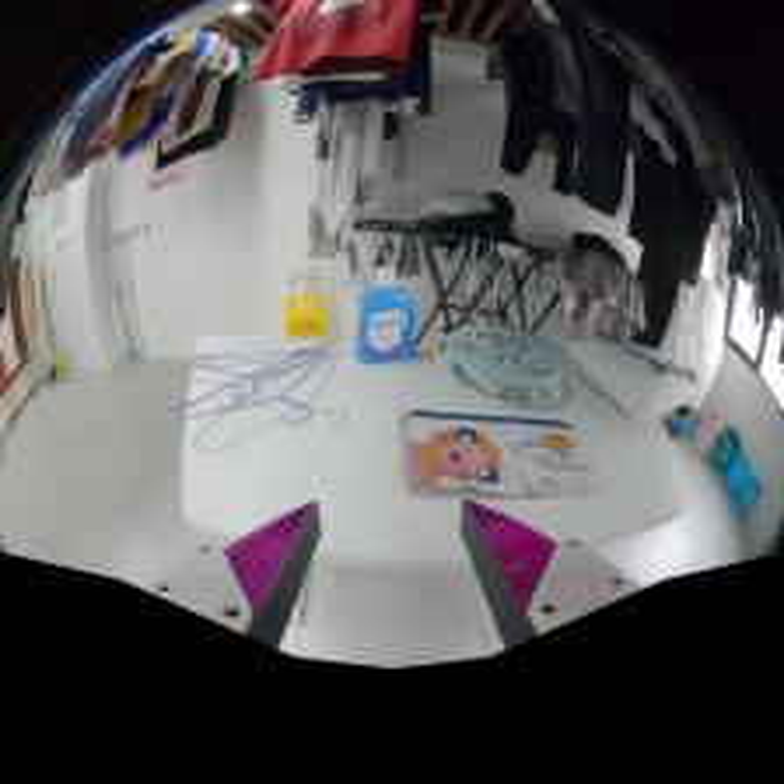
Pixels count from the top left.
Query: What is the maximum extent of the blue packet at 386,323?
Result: about 219 millimetres
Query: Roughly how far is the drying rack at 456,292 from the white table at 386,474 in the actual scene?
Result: about 1532 millimetres
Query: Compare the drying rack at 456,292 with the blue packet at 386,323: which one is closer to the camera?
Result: the blue packet
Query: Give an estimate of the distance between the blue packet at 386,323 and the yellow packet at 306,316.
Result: about 1056 millimetres
